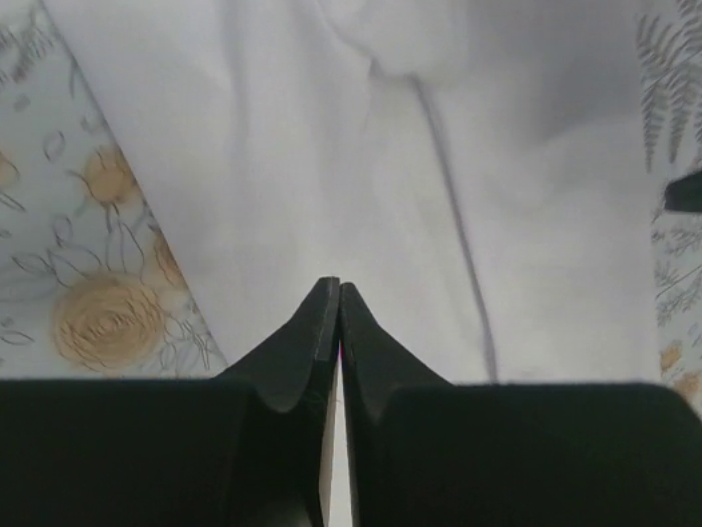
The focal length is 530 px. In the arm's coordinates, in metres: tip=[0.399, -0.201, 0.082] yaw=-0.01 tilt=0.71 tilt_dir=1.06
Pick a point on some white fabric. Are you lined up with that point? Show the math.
White fabric: at (234, 30)
Spot straight below the gripper: (275, 232)
Gap right in the image ≈ -0.013 m
Gap up in the image ≈ 0.075 m
Image right, in the arm's axes = (cos(yaw), sin(yaw)) = (cos(-0.01), sin(-0.01)) = (1.000, -0.010)
Image up, in the arm's axes = (-sin(yaw), cos(yaw)) = (0.010, 1.000)
Move = gap right × image right + gap up × image up = -0.013 × (1.000, -0.010) + 0.075 × (0.010, 1.000) = (-0.012, 0.075) m
New position = tip + move = (0.399, -0.201) + (-0.012, 0.075) = (0.387, -0.126) m
Length of the move = √((-0.012)² + 0.075²) = 0.076 m
Lined up (within 0.02 m)? 0.076 ≥ 0.02, so no
